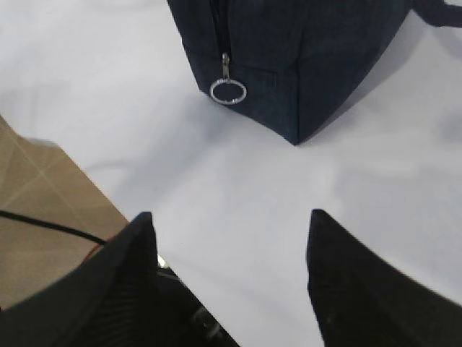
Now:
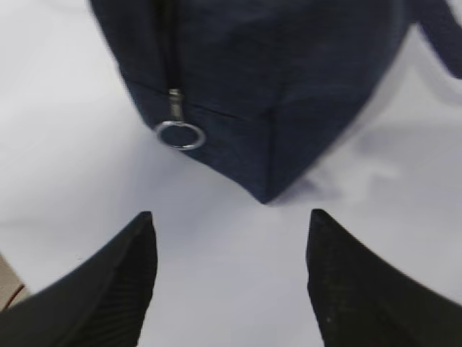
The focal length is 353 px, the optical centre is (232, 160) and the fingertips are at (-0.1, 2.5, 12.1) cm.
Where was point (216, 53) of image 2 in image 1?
[251, 21]
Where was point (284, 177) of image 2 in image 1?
[309, 120]
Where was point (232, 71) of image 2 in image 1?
[262, 34]
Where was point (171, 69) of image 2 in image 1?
[222, 37]
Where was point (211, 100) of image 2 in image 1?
[251, 59]
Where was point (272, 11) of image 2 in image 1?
out of view
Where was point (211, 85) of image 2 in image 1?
[248, 46]
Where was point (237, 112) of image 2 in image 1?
[268, 66]
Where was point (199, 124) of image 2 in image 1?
[242, 80]
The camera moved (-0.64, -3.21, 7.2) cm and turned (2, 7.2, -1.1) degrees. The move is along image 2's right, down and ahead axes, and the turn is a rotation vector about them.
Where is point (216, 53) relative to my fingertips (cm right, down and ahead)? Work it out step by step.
Same point in image 1: (251, 21)
Lens distortion: small, but the parallax is too slight for a reliable depth
Depth ≈ 15.5 cm
Right of the camera = (x − centre x) × depth ÷ focal length = (216 − 232) × 15.5 ÷ 353 = -0.7 cm
Down from the camera = (y − centre y) × depth ÷ focal length = (53 − 160) × 15.5 ÷ 353 = -4.7 cm
From the fingertips = (right, down, depth) − fingertips = (-0.7, -4.7, 15.5) − (-0.1, 2.5, 12.1) = (-0.6, -7.2, 3.4) cm
Between the fingers? no
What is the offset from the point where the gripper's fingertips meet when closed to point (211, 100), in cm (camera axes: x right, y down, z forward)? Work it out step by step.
Same point in image 1: (251, 59)
Lens distortion: small
Without the rotation = (251, 59) rotated by (-2, -7.2, 1.1) degrees = (208, 72)
Parallax in y = 72 − 100 = -28 px
Pixels from centre = 72 − 160 = -88 px
Depth = (focal length × move down − pixels from centre × move ahead) ÷ parallax = (353 × (-3.21) − (-88) × 7.2) ÷ (-28) = (-1133.13 − (-633.6)) ÷ (-28) = -499.53 ÷ (-28) = 17.8 cm
Right of the camera = (x − centre x) × depth ÷ focal length = (211 − 232) × 17.8 ÷ 353 = -1.1 cm
Down from the camera = (y − centre y) × depth ÷ focal length = (100 − 160) × 17.8 ÷ 353 = -3.0 cm
From the fingertips = (right, down, depth) − fingertips = (-1.1, -3.0, 17.8) − (-0.1, 2.5, 12.1) = (-1.0, -5.5, 5.7) cm
Between the fingers? no
